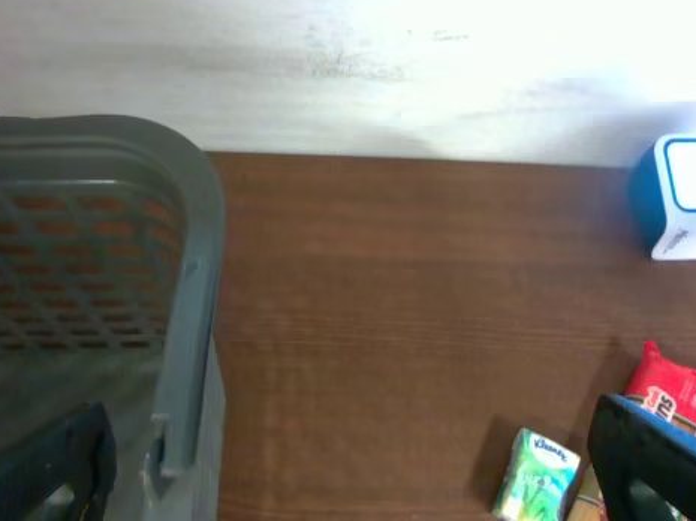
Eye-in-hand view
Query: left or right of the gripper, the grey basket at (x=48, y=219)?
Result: To grasp the grey basket at (x=48, y=219), the jaws have to slide left.
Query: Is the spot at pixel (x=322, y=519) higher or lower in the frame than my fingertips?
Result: The spot at pixel (x=322, y=519) is lower in the frame.
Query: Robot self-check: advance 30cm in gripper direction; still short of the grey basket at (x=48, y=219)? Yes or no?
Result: no
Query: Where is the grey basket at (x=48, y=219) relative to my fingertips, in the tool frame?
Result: The TCP reaches the grey basket at (x=48, y=219) after a tool-frame translation of 17.8cm to the left, 3.4cm down and 19.0cm forward.
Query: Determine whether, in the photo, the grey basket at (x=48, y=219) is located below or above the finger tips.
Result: In the photo, the grey basket at (x=48, y=219) is above the finger tips.
